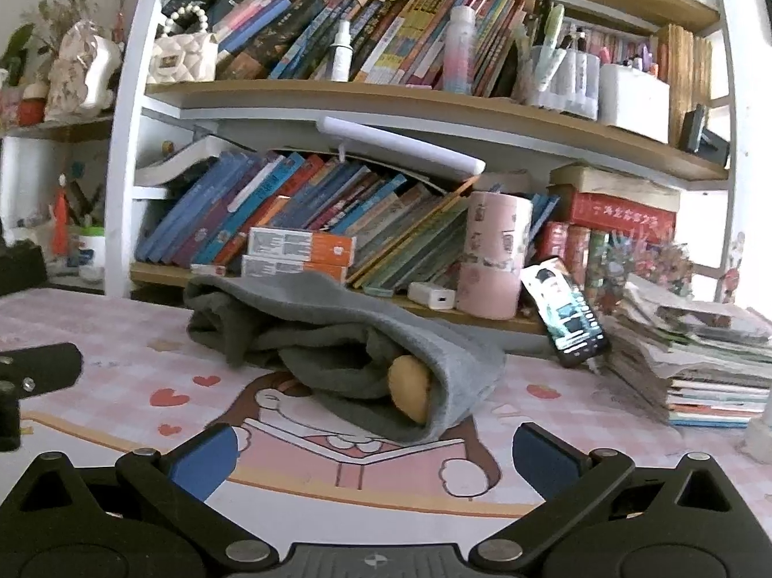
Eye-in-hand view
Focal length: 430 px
What's the real length of the pink cup, longest dimension? Measure in inches.
I'd put the pink cup at 6.4 inches.
How far should the jaws open to grab the pink cup? Measure in inches.
Looks like 3.2 inches.
From the camera's point of view, which is nearer: the garment or the phone?
Going with the garment.
depth from camera for the pink cup
Measure in inches.
20.5 inches.
